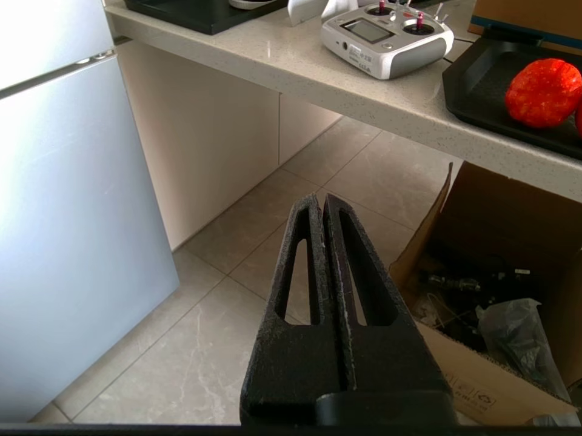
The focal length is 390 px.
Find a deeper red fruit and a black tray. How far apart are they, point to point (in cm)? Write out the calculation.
Deeper red fruit: pixel (544, 94), depth ≈ 44.9 cm
Black tray: pixel (479, 74), depth ≈ 57.3 cm
Gap in the image plane ≈ 7.0 cm
Depth gap = 57.3 - 44.9 = 12.4 cm
Total distance = √(gap in the image plane² + depth gap²) = √(7.0² + 12.4²) = 14.2 cm
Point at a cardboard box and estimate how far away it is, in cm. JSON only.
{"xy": [498, 218], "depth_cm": 120.1}
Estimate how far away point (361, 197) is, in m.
1.644
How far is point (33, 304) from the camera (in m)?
0.826
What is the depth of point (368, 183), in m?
1.709
